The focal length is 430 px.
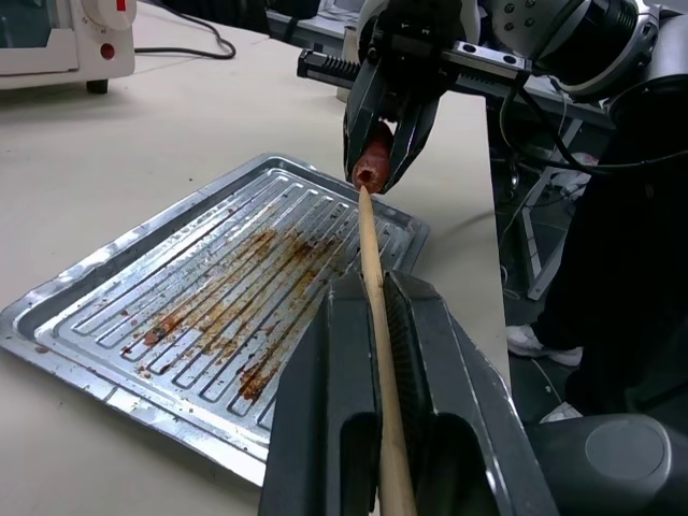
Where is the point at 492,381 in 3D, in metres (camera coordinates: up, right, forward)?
(-0.019, 0.024, 0.064)

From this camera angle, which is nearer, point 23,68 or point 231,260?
point 231,260

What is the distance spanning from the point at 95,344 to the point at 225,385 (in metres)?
0.055

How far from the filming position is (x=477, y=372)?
65 mm

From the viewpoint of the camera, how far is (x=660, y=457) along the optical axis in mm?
319

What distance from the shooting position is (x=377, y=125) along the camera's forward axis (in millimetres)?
188

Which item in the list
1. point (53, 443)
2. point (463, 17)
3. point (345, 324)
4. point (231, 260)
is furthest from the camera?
point (231, 260)

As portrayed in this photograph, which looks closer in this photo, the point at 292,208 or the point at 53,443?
the point at 53,443

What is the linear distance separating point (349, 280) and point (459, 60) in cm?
15.7

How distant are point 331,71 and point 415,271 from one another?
0.130 meters

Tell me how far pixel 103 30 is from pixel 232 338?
316mm

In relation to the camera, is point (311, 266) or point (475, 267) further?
point (475, 267)

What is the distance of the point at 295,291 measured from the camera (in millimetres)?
224

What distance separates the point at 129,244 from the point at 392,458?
0.192 meters

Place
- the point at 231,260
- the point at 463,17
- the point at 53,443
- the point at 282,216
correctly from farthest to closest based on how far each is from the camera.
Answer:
1. the point at 282,216
2. the point at 231,260
3. the point at 463,17
4. the point at 53,443

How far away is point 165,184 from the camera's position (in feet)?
0.966

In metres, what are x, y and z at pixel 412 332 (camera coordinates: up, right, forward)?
(-0.012, 0.012, 0.070)

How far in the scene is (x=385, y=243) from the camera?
0.284m

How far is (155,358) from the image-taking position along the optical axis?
0.561 feet

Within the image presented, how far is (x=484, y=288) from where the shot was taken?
10.92 inches

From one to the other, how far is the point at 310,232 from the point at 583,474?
1.007ft

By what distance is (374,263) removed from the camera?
4.66 inches

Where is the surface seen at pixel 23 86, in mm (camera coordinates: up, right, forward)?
(131, -239, 319)
